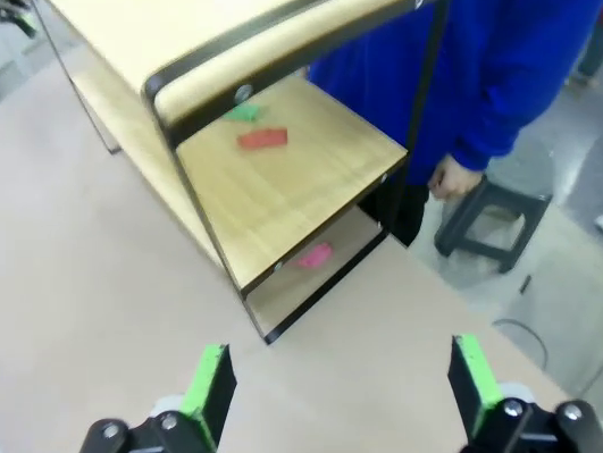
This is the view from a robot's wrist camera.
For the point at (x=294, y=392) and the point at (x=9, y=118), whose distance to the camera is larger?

The point at (x=9, y=118).

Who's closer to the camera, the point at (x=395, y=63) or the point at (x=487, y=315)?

The point at (x=395, y=63).

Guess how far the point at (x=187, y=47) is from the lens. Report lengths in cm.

17.9 cm.

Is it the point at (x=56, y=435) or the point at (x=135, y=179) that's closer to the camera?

The point at (x=56, y=435).

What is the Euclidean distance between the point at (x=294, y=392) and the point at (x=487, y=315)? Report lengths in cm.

108.2 cm.

